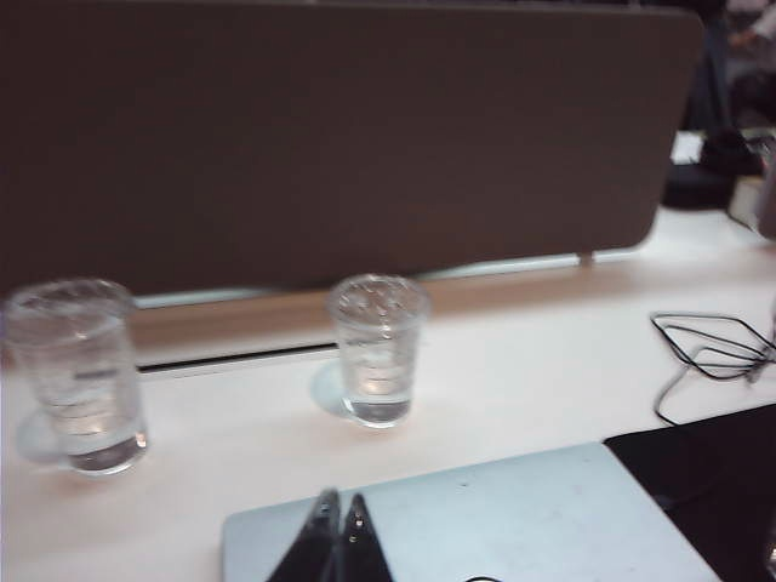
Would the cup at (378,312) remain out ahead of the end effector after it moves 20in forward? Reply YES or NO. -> NO
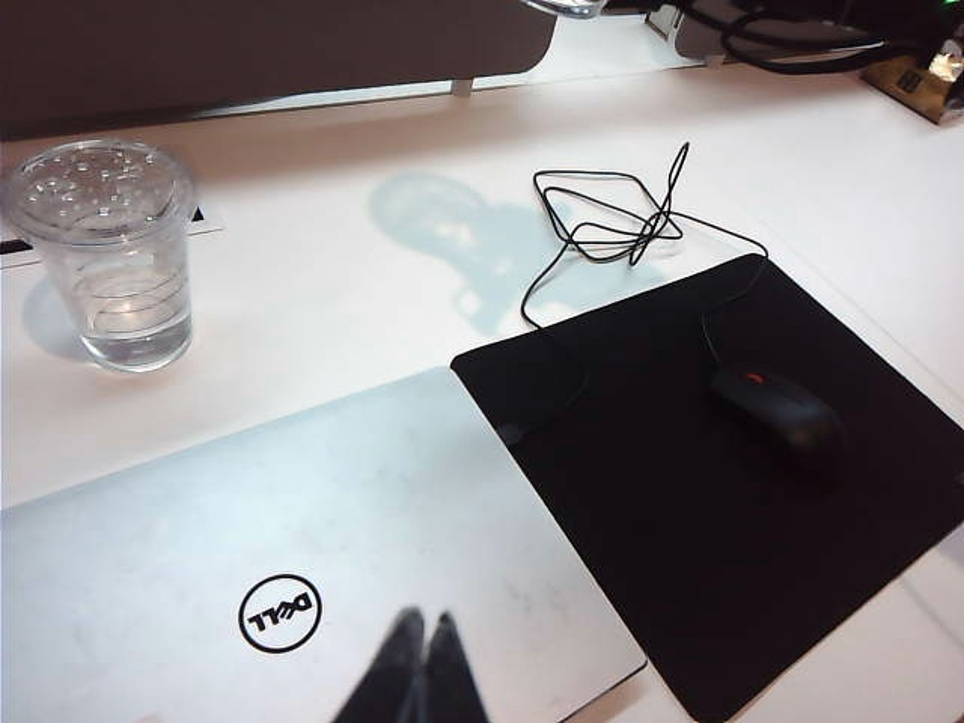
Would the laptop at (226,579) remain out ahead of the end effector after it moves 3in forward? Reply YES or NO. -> YES
